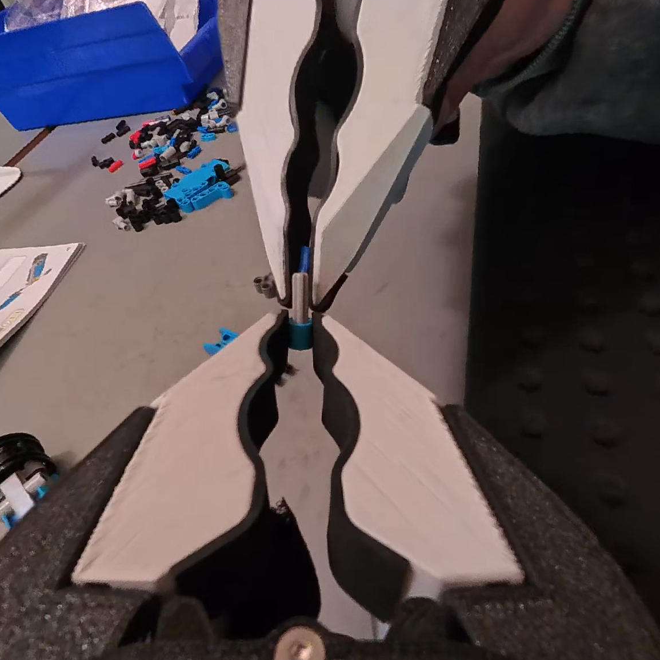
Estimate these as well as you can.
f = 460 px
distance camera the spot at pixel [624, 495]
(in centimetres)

15.5 cm

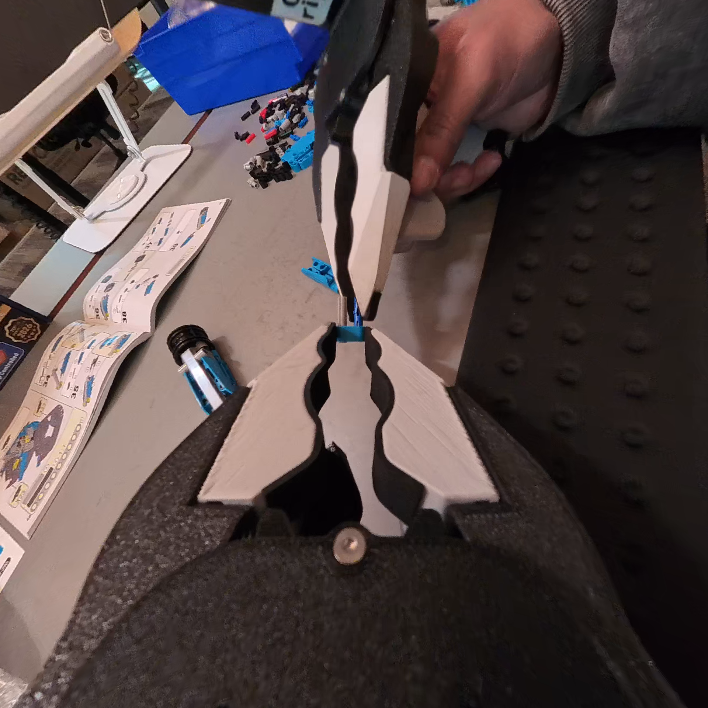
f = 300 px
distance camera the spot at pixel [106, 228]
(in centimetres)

44.4 cm

